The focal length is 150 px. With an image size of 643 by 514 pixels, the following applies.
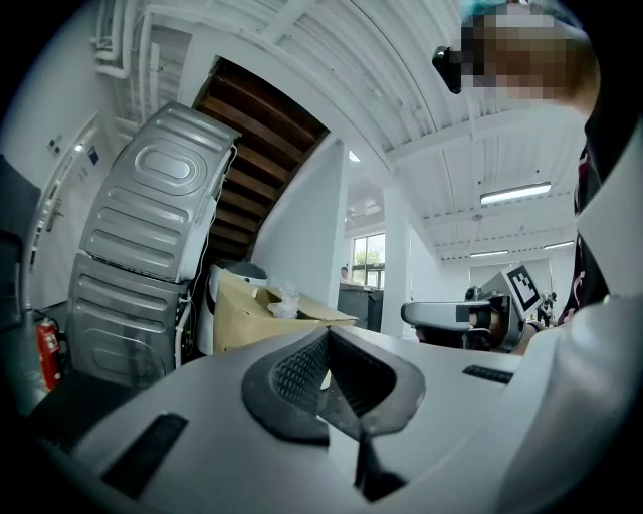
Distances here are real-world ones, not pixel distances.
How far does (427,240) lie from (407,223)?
231.5 cm

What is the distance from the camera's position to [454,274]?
15.672ft

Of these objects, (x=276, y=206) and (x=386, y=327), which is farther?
(x=276, y=206)

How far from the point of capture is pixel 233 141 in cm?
64.7

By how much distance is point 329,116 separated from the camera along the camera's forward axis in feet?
3.462

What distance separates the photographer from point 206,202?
2.004 feet

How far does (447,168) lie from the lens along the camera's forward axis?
153.7cm

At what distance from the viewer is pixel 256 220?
1942 millimetres

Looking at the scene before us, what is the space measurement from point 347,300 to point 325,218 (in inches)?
27.61

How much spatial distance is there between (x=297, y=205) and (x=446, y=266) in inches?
248.71

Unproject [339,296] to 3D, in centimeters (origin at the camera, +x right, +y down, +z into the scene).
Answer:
(12.2, 32.7, 114.9)

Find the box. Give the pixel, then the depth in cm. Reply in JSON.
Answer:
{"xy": [251, 313], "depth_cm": 43.6}

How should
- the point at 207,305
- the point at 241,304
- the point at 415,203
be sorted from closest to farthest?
1. the point at 241,304
2. the point at 207,305
3. the point at 415,203

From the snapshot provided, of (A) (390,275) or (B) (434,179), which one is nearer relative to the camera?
(A) (390,275)

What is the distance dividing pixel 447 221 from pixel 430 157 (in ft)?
5.535

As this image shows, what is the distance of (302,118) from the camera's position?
120.6 cm

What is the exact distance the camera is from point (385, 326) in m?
1.423

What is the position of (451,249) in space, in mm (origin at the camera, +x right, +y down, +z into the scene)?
(4068, -169, 3977)
